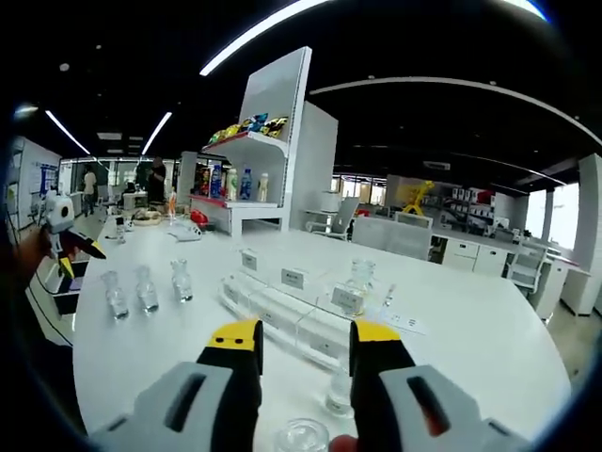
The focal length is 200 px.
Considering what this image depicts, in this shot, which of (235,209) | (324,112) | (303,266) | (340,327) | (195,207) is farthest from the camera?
(324,112)

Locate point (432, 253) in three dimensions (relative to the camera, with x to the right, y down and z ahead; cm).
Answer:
(149.2, 33.1, 204.9)

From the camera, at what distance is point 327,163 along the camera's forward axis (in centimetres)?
351.1

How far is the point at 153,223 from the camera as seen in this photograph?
922mm

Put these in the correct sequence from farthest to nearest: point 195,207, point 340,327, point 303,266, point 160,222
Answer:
point 195,207
point 160,222
point 303,266
point 340,327

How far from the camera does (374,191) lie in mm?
5445

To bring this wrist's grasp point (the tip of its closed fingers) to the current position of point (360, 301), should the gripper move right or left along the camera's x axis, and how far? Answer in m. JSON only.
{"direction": "right", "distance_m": 0.067}

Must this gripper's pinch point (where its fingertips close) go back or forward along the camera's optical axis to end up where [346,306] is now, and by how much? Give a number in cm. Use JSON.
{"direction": "forward", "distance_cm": 16.1}

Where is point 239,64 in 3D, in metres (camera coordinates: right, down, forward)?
(-1.004, -2.338, 2.011)

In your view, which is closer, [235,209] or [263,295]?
[263,295]

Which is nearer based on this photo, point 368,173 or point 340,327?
point 340,327

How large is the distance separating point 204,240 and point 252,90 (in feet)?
4.381

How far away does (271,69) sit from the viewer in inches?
47.28

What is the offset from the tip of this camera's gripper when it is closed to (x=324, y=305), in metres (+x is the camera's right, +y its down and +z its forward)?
(0.014, 0.075, 0.180)

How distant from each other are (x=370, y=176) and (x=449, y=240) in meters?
3.974

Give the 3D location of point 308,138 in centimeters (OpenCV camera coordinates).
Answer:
(-1.4, -141.0, 297.6)

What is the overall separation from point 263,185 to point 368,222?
0.654 meters

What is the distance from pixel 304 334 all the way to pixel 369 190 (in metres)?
5.462

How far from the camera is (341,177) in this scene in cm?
553.5

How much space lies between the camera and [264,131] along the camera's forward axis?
1.027m

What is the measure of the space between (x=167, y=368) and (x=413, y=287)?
65.7 cm

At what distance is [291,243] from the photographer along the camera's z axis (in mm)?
943

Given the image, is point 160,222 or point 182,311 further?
point 160,222

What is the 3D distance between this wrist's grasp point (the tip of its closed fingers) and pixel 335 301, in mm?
186

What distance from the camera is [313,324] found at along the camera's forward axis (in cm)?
28.3

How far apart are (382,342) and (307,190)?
315.1 cm

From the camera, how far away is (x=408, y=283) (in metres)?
0.577
